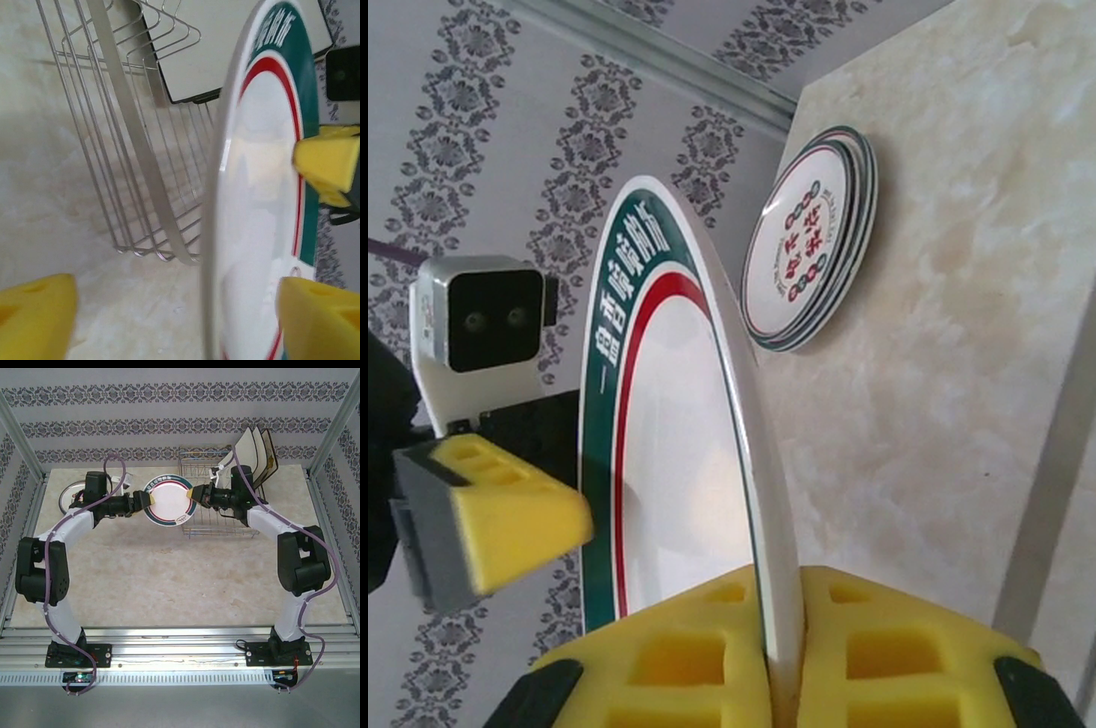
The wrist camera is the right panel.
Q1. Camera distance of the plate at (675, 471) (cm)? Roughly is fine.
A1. 17 centimeters.

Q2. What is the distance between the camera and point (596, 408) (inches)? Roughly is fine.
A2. 9 inches.

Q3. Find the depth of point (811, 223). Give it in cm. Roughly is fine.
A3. 51 centimeters.

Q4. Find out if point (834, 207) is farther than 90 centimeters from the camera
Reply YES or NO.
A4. NO.

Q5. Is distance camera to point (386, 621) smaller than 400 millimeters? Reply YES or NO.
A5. NO.

